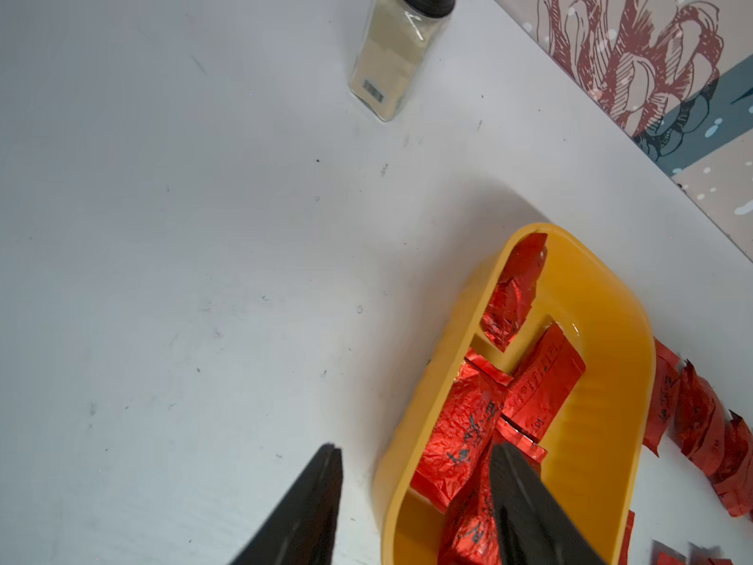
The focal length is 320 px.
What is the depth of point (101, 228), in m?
0.184
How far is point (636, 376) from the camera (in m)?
0.260
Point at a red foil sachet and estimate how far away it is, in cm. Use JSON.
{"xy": [507, 310], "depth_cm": 22.7}
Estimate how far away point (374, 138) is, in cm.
26.3
